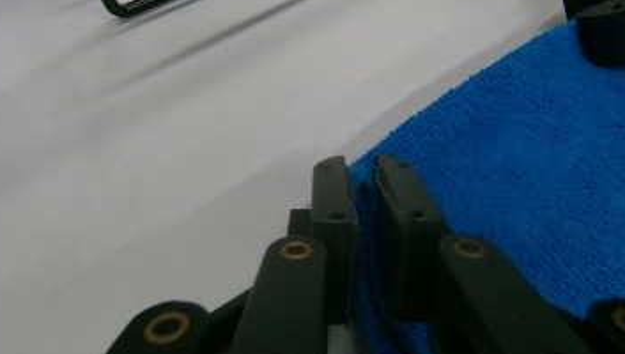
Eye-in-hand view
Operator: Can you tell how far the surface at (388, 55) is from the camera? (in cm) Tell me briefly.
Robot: The camera sees the surface at (388, 55) at a depth of 13.7 cm.
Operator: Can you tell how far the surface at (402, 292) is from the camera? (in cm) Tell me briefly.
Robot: The camera sees the surface at (402, 292) at a depth of 7.2 cm.
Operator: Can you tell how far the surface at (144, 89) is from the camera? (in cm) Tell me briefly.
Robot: The camera sees the surface at (144, 89) at a depth of 11.9 cm.
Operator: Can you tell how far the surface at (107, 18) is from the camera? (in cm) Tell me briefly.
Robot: The camera sees the surface at (107, 18) at a depth of 12.8 cm.
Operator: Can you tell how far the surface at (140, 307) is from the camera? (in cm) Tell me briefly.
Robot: The camera sees the surface at (140, 307) at a depth of 9.4 cm.
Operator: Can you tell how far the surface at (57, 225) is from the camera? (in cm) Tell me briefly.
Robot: The camera sees the surface at (57, 225) at a depth of 9.9 cm.
